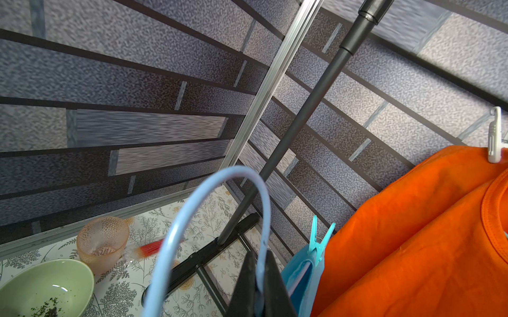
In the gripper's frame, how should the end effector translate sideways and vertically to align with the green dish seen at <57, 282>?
Left by 0.355 m, down by 0.241 m
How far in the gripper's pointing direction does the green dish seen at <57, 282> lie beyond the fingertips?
0.127 m
